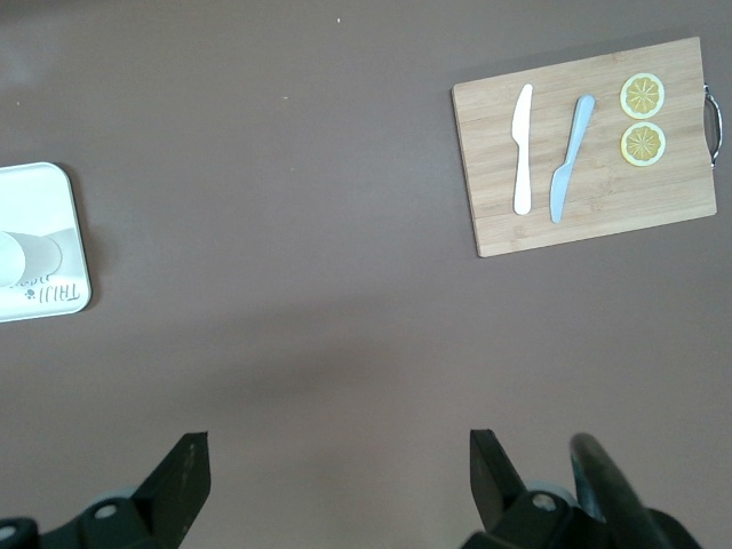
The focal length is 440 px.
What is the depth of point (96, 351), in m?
0.661
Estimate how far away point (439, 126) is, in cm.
61.2
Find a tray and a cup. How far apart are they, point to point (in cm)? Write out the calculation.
Tray: pixel (45, 191), depth ~ 63.1 cm
Cup: pixel (29, 257), depth ~ 57.4 cm
Difference across the image ~ 10.0 cm
Depth difference = 63.1 - 57.4 = 5.7 cm
Distance = sqrt(difference across the image**2 + depth difference**2) = sqrt(10.0**2 + 5.7**2) = 11.5 cm
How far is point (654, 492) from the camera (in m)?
0.660
